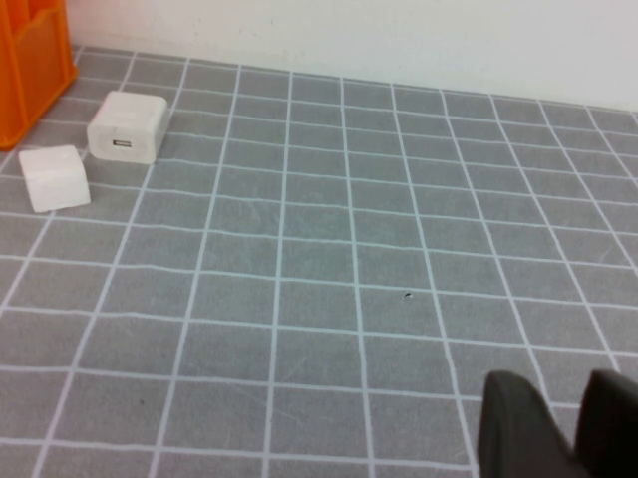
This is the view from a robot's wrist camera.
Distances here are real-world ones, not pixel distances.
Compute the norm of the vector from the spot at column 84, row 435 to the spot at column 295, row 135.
~30.6 cm.

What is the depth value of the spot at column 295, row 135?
~51.4 cm.

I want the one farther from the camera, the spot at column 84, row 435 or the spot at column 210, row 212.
The spot at column 210, row 212.

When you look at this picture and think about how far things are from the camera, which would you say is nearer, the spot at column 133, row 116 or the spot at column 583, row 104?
The spot at column 133, row 116.

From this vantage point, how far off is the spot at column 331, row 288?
~38.5 cm.

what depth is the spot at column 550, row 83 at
~61.6 cm.

